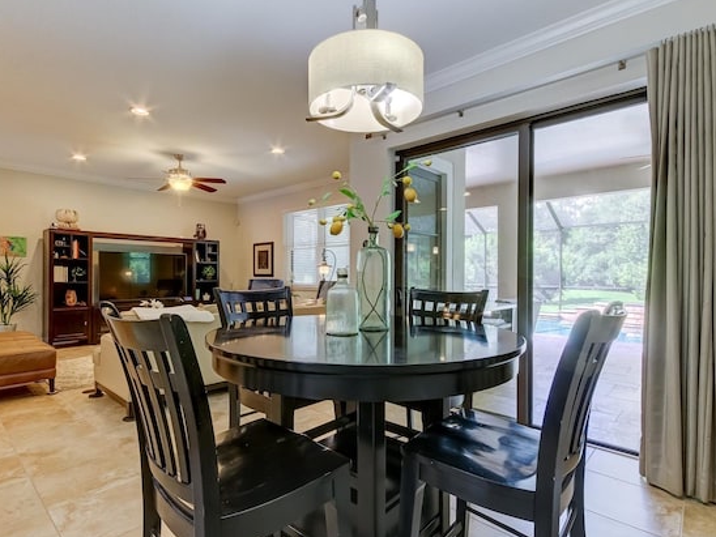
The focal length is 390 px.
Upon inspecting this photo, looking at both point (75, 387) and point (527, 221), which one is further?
point (75, 387)

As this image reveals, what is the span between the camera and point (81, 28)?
252 centimetres

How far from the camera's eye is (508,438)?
1.32m

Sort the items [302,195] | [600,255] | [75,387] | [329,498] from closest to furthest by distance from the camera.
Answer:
1. [329,498]
2. [600,255]
3. [75,387]
4. [302,195]

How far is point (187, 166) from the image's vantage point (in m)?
5.87

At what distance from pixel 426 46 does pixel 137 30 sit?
6.40 feet

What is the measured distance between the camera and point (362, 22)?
1.92 m

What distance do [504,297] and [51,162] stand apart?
652 centimetres

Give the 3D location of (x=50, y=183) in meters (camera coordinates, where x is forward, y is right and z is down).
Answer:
(6.18, -4.94, -1.36)

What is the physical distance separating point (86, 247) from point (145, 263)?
37.4 inches

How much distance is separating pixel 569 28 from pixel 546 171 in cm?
103

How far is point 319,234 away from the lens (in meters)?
7.17

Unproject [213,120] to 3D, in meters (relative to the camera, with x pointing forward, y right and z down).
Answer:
(4.10, -1.52, -1.56)

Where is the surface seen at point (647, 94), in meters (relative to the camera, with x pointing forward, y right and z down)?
(2.31, 1.66, -1.00)

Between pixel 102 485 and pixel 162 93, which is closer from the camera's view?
pixel 102 485

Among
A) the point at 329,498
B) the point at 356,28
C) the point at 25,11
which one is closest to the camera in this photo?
the point at 329,498

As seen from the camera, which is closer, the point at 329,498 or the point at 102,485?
the point at 329,498

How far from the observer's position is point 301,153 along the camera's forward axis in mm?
5277

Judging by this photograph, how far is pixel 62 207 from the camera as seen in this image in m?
6.30

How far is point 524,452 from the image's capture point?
1.23 metres

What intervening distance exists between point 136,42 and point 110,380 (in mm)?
2643

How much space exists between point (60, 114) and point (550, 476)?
5.02m

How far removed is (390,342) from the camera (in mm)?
1436
